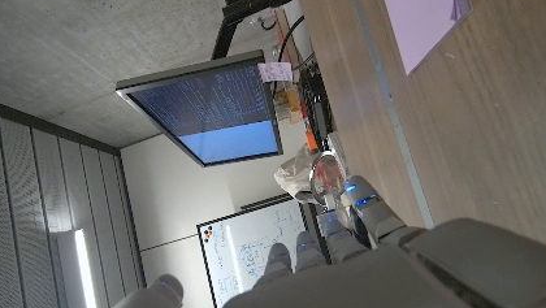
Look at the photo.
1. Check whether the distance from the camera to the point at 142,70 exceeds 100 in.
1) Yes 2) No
2
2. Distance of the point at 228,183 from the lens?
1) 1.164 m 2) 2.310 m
2
